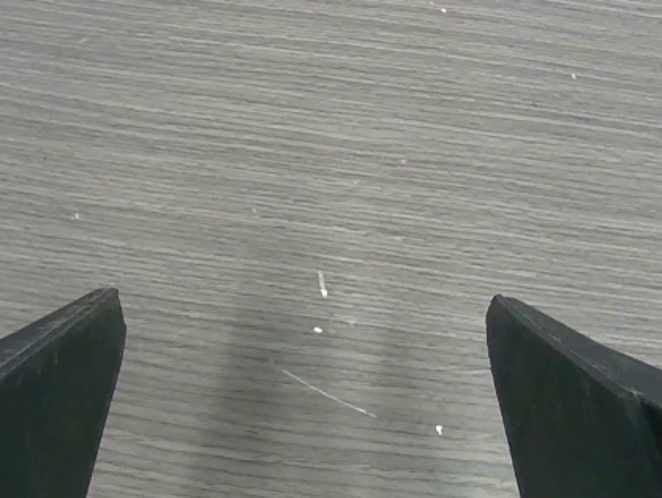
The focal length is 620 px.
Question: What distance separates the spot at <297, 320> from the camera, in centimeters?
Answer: 23 cm

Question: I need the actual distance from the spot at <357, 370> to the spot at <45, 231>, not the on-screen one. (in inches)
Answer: 5 in

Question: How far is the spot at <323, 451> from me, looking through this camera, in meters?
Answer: 0.22 m

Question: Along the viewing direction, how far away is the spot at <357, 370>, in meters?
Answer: 0.23 m

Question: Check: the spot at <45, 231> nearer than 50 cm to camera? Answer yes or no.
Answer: Yes

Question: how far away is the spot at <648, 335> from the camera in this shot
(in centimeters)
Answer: 24 cm

